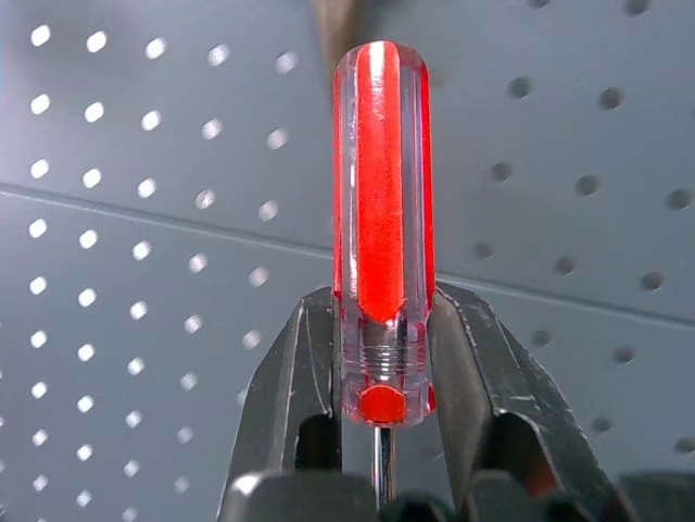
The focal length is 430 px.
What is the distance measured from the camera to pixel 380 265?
0.296ft

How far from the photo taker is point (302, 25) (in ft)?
0.481

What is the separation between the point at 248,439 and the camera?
0.060 m

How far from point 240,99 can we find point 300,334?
111 millimetres

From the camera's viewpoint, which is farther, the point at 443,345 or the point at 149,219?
the point at 149,219

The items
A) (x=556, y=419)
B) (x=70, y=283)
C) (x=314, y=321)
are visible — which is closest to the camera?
(x=556, y=419)

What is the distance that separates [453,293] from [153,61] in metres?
0.142

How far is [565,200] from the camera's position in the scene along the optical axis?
14.5 cm

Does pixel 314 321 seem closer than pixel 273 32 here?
Yes

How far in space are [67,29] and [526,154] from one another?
0.176m

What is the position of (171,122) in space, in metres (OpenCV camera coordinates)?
(-0.067, -0.054, 0.162)

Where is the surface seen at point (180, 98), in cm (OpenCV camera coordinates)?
(-6.3, -6.2, 16.0)

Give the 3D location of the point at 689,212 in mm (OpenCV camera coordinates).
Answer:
(114, -17, 140)

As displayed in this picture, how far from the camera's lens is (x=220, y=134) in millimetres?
160

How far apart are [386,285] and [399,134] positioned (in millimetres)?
33

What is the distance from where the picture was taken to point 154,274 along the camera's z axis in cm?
17.3

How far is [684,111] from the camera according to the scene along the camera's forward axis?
0.135 metres

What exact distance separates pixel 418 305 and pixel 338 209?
0.092 feet

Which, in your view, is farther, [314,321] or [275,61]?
[275,61]

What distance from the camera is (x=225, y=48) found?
0.153 meters

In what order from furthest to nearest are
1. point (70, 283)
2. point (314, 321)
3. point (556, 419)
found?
point (70, 283)
point (314, 321)
point (556, 419)

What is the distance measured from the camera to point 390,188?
0.299 ft
